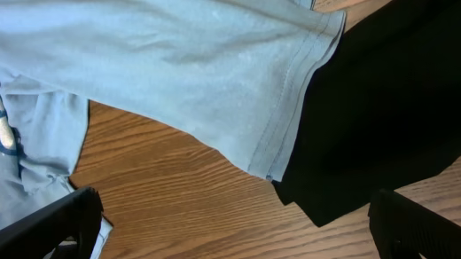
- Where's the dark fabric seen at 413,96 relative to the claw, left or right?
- The side of the gripper that the dark fabric seen at 413,96 is on is the right.
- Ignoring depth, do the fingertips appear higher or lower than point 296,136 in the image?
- In the image, the fingertips appear lower than point 296,136.
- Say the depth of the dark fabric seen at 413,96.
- The dark fabric seen at 413,96 appears at a camera distance of 19.2 cm.
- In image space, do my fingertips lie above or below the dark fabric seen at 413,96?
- In the camera image, the fingertips are below the dark fabric seen at 413,96.
